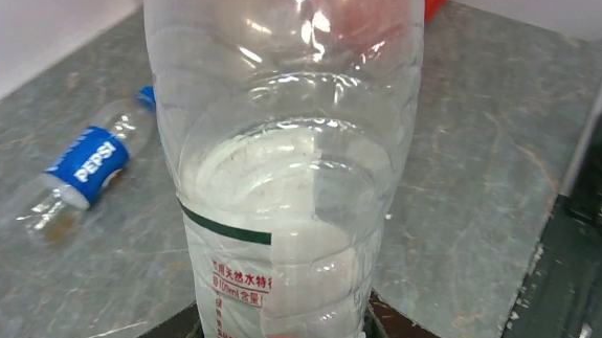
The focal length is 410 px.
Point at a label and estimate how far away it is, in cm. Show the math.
Position in the image: (95, 157)
Edges: (71, 184), (112, 135)
Span in pixels = sqrt((112 - 71)**2 + (184 - 135)**2) = 64 px
True span ~ 7.2 cm
Depth = focal length * true span / span in pixels = 410 * 7.2 / 64 = 46.1 cm
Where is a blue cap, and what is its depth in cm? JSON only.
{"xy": [147, 105], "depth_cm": 51.2}
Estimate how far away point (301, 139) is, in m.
0.071
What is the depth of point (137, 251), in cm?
43.8
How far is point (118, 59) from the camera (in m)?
0.621
